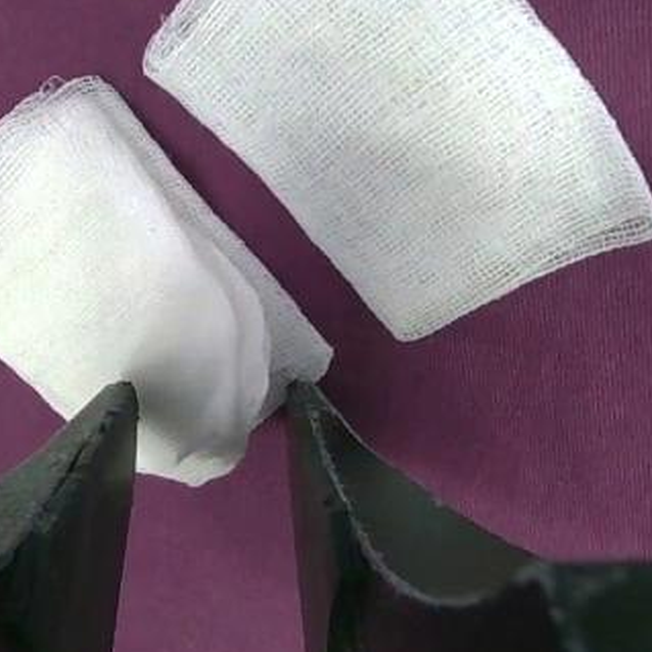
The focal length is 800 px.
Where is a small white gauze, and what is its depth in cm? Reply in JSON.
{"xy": [356, 45], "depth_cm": 11.9}
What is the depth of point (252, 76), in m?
0.125
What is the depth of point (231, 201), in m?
0.138
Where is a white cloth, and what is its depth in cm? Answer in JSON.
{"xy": [56, 240], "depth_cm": 13.4}
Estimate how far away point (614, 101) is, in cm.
11.4
